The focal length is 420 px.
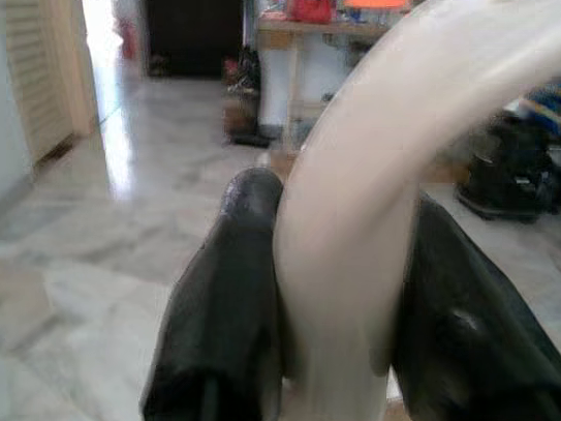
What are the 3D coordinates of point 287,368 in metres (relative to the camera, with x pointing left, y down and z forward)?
(-0.001, 0.027, 0.071)

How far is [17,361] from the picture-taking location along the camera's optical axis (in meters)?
0.982

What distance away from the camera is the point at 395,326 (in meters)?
0.066

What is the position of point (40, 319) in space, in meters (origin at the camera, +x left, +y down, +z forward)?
(0.638, 0.288, 1.101)

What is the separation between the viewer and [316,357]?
68 millimetres

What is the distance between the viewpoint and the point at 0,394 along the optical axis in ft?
2.998

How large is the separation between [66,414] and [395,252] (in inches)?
41.10

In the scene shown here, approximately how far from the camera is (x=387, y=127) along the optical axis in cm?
6.5

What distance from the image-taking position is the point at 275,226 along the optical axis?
2.60 inches

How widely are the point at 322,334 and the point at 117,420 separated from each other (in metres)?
0.988

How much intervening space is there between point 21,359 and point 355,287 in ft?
3.844

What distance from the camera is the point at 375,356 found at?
2.72 inches

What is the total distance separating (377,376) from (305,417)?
16 millimetres

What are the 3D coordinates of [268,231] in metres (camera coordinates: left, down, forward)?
(0.002, 0.003, 0.067)

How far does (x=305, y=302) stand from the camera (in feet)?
0.204

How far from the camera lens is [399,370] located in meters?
0.068

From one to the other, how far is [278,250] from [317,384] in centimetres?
2.6

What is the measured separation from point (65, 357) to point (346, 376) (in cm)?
111.9
